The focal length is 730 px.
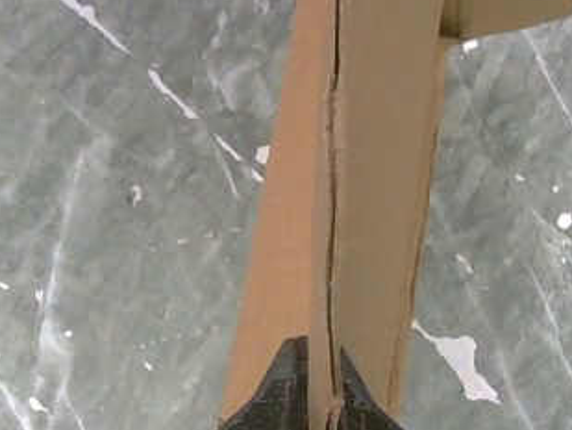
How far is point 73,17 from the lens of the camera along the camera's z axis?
0.338 m

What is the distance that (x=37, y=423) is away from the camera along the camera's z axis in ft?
0.991

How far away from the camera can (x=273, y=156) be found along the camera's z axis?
12.97 inches

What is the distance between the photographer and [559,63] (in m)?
0.345

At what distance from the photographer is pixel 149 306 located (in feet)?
1.029

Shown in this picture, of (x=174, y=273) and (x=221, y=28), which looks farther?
(x=221, y=28)

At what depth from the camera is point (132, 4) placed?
34.1cm

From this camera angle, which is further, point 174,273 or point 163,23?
point 163,23

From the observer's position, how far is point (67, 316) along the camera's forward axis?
31.1 cm

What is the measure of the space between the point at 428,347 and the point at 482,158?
3.57 inches

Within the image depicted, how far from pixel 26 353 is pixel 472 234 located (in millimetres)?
201

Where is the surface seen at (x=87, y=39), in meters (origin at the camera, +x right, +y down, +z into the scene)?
(-0.088, -0.078, 0.336)

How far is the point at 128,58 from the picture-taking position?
0.335 metres

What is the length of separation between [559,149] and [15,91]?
0.248 meters

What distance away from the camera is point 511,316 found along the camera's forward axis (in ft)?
1.048

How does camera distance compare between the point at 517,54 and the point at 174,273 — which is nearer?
the point at 174,273

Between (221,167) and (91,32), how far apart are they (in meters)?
0.085

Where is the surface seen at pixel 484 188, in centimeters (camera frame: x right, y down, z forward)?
(9.1, -1.2, 33.1)

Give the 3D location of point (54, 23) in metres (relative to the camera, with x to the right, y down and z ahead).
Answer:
(-0.103, -0.085, 0.337)

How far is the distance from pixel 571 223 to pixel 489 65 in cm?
8.3

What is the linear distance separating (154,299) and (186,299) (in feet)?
0.044
